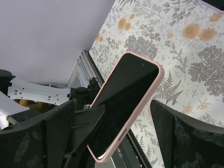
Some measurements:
Tell me which way, left or right, the TCP should go for the pink phone case at (158, 78). Use a full sentence.
Measured against the claw, the pink phone case at (158, 78) lies right.
How far must the jaws travel forward to reach the level of the pink phone case at (158, 78)? Use a full sentence.
The gripper's remaining advance to be level with the pink phone case at (158, 78) is 0.026 m.
